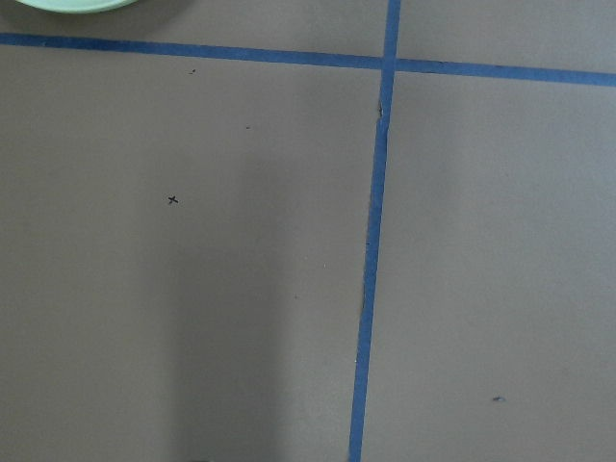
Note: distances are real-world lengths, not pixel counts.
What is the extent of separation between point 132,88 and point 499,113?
301 millimetres

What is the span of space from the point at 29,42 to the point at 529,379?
1.631 feet

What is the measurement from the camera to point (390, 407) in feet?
1.179

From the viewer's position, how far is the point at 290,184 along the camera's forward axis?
0.364m

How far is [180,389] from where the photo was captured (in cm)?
36.6

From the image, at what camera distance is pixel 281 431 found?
0.362 meters

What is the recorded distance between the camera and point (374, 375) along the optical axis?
14.18 inches

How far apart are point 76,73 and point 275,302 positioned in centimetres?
25.3

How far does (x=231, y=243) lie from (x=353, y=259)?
101 millimetres

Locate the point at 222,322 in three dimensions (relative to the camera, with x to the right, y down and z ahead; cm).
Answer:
(-7.1, 7.7, 36.5)

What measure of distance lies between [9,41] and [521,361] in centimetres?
49.9

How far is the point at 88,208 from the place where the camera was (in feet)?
1.216

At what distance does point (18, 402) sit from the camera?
37.1 centimetres

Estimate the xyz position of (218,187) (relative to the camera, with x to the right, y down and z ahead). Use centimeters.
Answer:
(-7.4, -3.5, 36.7)

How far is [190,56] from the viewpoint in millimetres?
368

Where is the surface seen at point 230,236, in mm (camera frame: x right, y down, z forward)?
(-65, 6, 366)

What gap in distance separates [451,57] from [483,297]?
196 millimetres

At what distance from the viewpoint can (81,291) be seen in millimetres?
370
